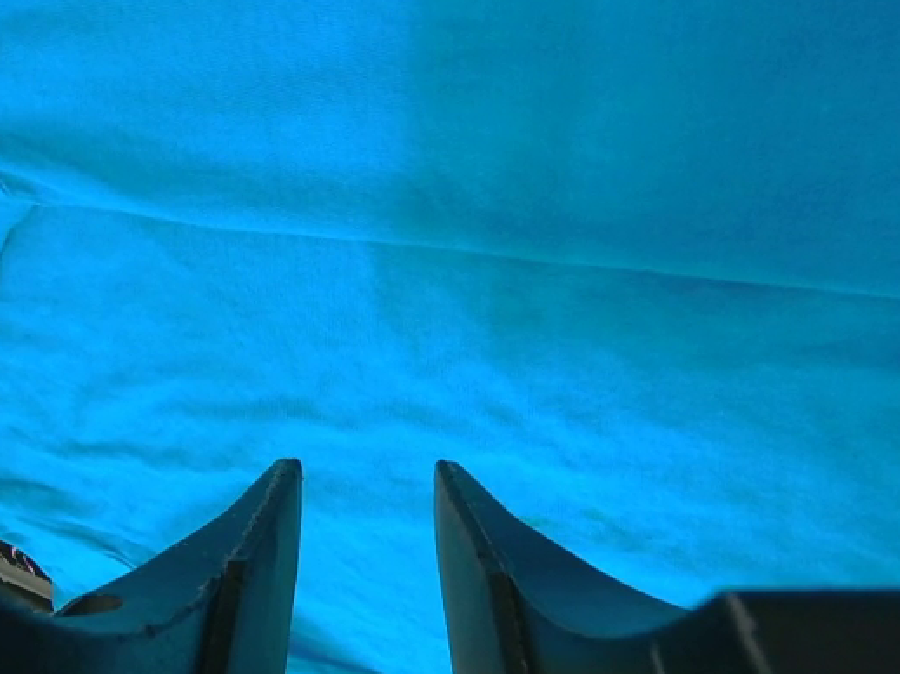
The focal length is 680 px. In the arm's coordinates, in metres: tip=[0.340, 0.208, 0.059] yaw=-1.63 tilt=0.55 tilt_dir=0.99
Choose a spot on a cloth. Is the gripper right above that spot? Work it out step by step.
Cloth: at (167, 228)
Going straight down, the gripper lands at: (450, 366)
Offset right in the image ≈ -0.092 m
Offset up in the image ≈ 0.024 m
Image right, in the arm's axes = (cos(yaw), sin(yaw)) = (cos(-1.63), sin(-1.63)) = (-0.059, -0.998)
Image up, in the arm's axes = (-sin(yaw), cos(yaw)) = (0.998, -0.059)
Move = offset right × image right + offset up × image up = -0.092 × (-0.059, -0.998) + 0.024 × (0.998, -0.059) = (0.029, 0.090) m
Target = tip + move = (0.340, 0.208) + (0.029, 0.090) = (0.369, 0.298) m
Length of the move = √(0.029² + 0.090²) = 0.095 m
Lined up (within 0.02 m)? 0.095 ≥ 0.02, so no
